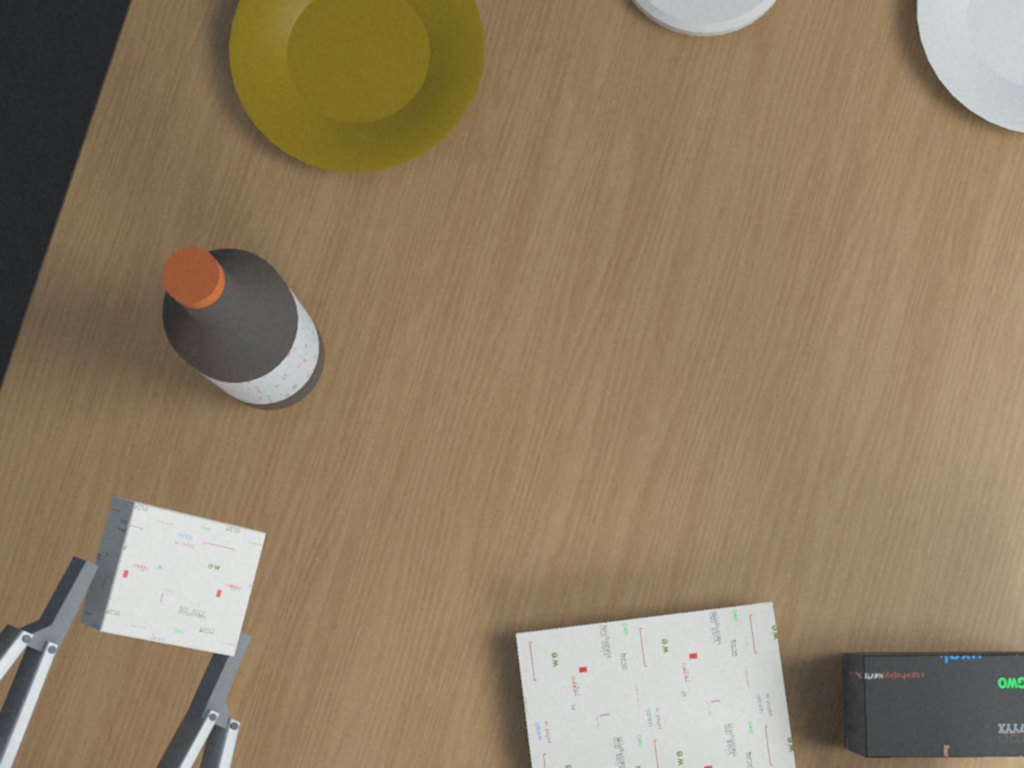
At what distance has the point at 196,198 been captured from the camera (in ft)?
4.059

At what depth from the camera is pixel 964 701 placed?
1.118 m

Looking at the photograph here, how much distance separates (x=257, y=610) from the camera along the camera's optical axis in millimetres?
1201

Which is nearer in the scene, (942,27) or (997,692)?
(997,692)

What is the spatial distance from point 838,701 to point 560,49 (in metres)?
0.493

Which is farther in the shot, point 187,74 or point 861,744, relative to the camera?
point 187,74

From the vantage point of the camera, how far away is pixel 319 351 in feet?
3.904

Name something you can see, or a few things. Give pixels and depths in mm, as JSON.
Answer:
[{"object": "plate", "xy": [356, 76], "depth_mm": 1244}]

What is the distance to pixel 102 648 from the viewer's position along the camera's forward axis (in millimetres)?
1198

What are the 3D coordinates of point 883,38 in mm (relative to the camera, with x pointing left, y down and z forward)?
(-264, -245, 1251)

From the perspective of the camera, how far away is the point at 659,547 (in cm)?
120.6

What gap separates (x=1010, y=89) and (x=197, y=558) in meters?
0.667

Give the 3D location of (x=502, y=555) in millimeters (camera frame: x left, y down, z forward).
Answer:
(7, 117, 1205)

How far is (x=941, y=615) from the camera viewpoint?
3.935 ft

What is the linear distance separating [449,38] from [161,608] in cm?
49.5

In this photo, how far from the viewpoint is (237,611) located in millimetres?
962

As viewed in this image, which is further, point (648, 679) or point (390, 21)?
point (390, 21)

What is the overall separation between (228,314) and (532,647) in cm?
33.6
